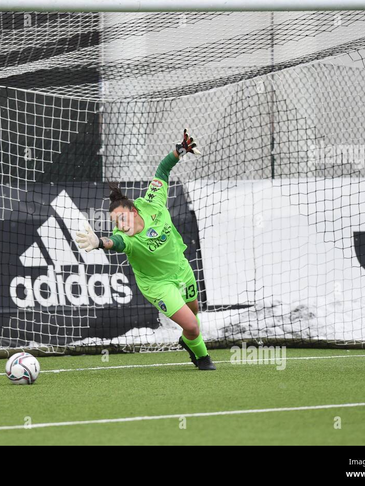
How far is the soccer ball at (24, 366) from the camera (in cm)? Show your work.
Edge pixels: (4, 368), (40, 368)
True span ≈ 31.4 cm
Span in the image = 40 - 4 = 36 px
Focal length ≈ 1490 px
Depth = focal length × true span / span in the image = 1490 × 31.4 / 36 = 1299.6 cm
